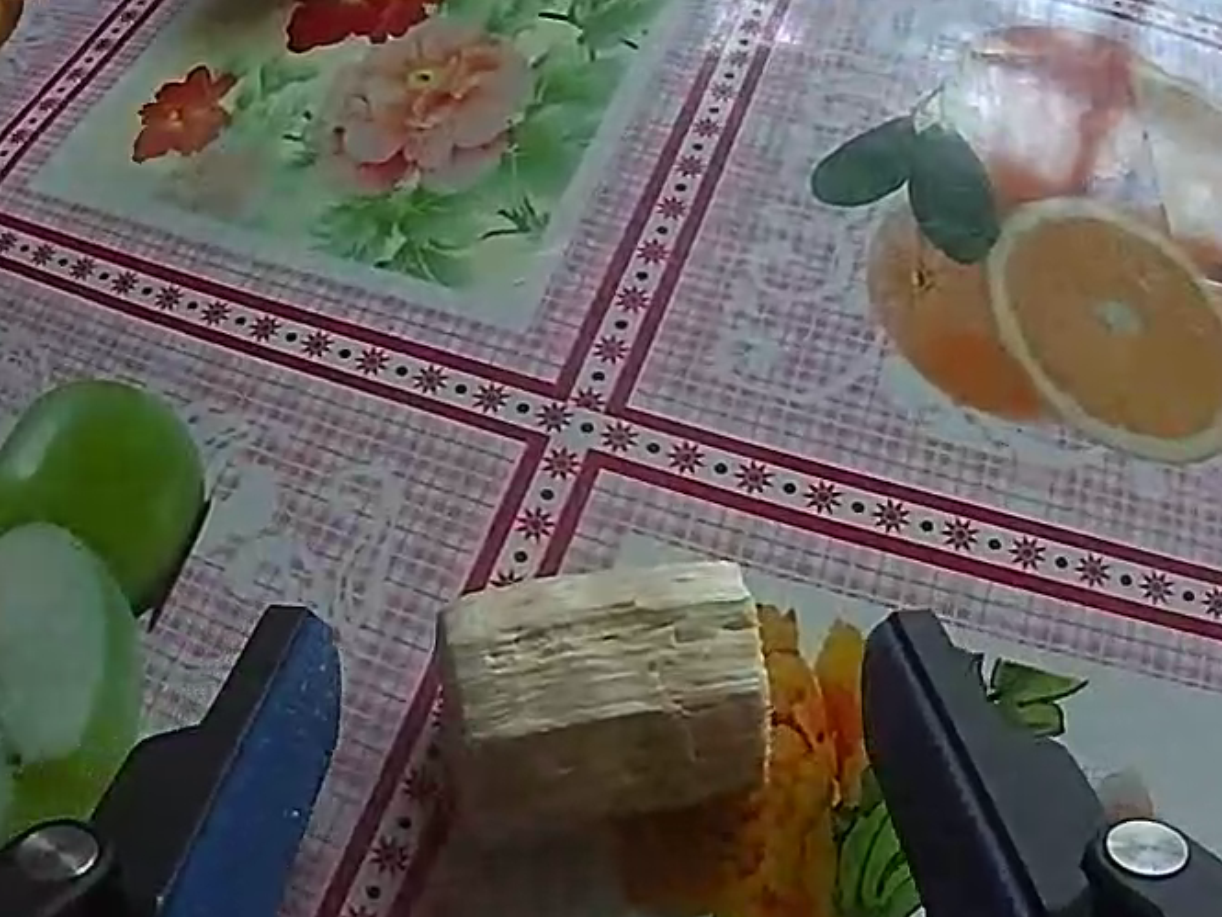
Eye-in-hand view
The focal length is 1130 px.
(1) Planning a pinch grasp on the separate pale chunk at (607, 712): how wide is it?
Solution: 3.3 cm
